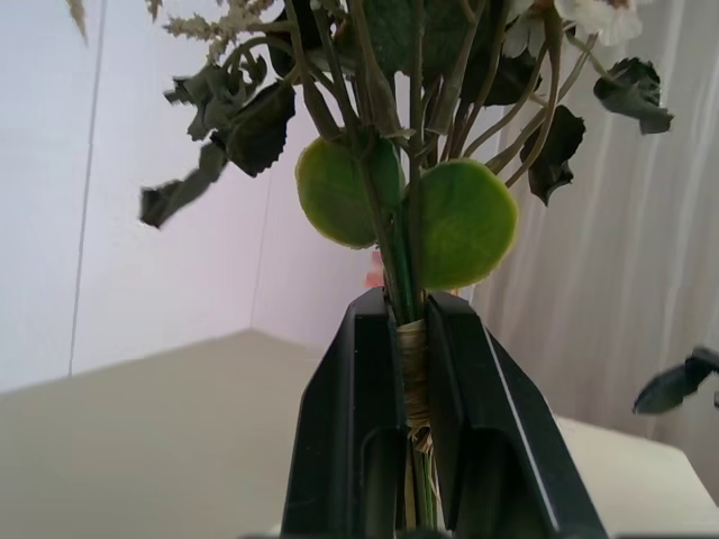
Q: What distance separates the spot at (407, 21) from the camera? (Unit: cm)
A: 8.3
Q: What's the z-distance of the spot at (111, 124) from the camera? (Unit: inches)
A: 23.6
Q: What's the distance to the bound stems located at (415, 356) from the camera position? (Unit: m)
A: 0.087
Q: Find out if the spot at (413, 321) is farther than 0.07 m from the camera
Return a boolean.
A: true
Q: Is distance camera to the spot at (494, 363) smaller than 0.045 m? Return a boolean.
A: false
